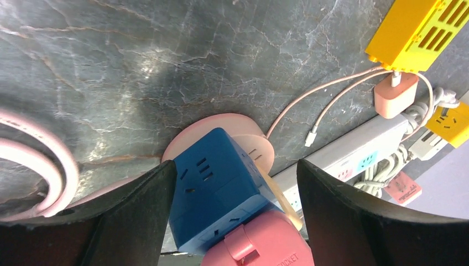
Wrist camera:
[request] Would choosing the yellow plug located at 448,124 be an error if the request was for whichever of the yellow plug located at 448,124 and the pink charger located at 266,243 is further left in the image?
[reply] Yes.
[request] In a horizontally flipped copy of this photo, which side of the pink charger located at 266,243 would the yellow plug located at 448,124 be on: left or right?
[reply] Left.
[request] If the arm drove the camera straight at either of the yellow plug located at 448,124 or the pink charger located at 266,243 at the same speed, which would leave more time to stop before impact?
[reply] The yellow plug.
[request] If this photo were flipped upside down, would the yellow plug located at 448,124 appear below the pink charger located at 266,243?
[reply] Yes.
